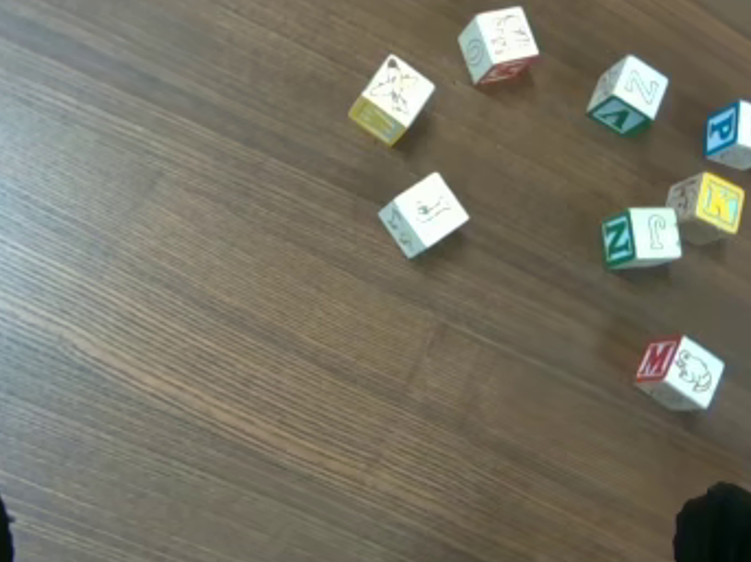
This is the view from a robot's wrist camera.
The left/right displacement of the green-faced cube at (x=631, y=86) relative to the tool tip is 6 in right.
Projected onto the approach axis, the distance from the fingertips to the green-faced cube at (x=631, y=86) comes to 14 in.
